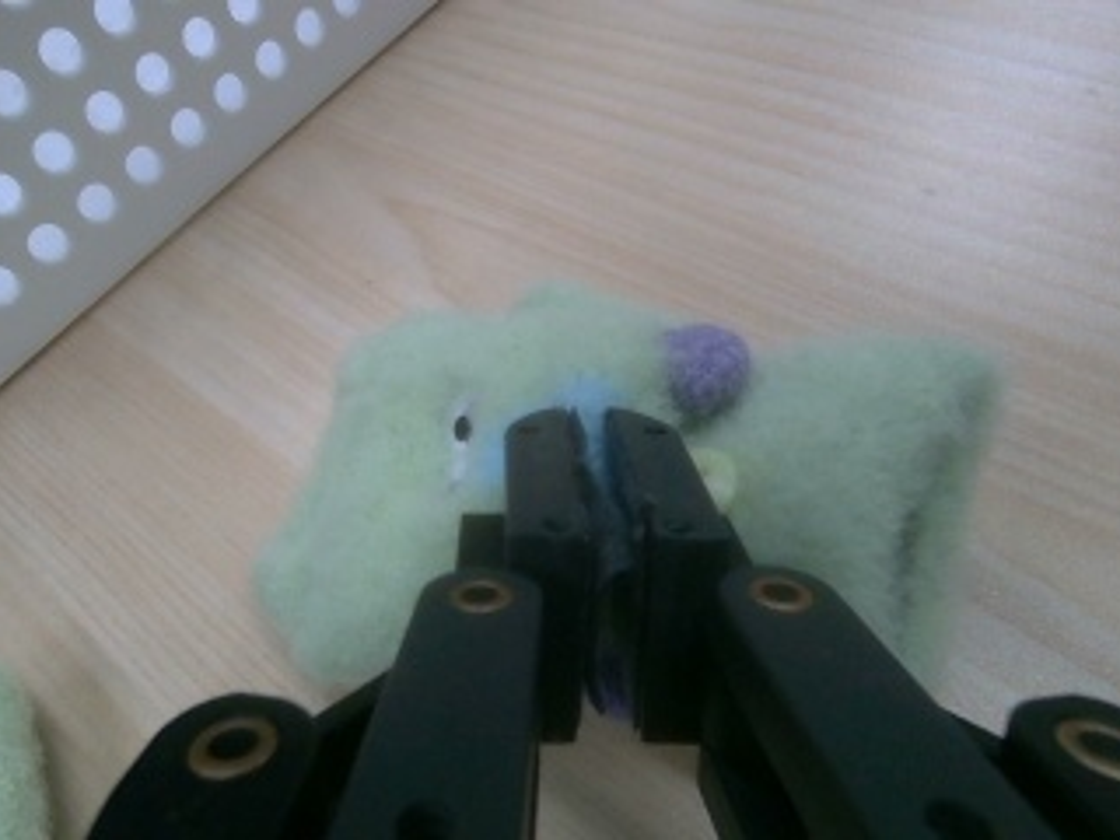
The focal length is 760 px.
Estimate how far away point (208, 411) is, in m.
0.172
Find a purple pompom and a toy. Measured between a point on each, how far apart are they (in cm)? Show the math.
Purple pompom: pixel (708, 355), depth ≈ 12.9 cm
Toy: pixel (838, 428), depth ≈ 11.6 cm
Gap in the image plane ≈ 2.1 cm
Depth gap = 12.9 - 11.6 = 1.3 cm
Straight-line distance = √(gap in the image plane² + depth gap²) = √(2.1² + 1.3²) = 2.5 cm
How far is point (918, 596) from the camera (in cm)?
10.7
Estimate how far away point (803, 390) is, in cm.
12.6
